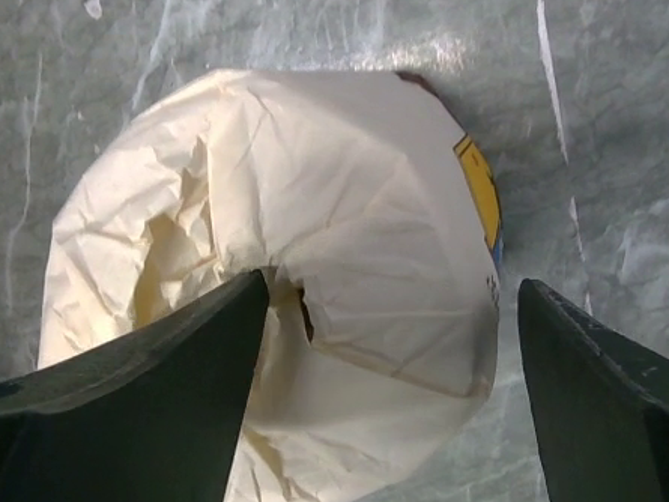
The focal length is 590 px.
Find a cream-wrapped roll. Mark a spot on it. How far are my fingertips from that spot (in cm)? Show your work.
Where the fingertips would meet: at (389, 288), depth ≈ 14.9 cm
Cream-wrapped roll: at (340, 184), depth ≈ 12.7 cm
Ahead = object depth − fingertip depth = 12.7 − 14.9 = -2.2 cm
Right of the fingertips ≈ -1.0 cm
Down from the fingertips ≈ -2.5 cm
Distance = √(ahead² + right² + down²) = √((-2.2)² + (-1.0)² + (-2.5)²) = 3.5 cm
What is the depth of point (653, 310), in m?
0.24
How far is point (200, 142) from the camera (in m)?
0.13
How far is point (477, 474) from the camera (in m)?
0.27
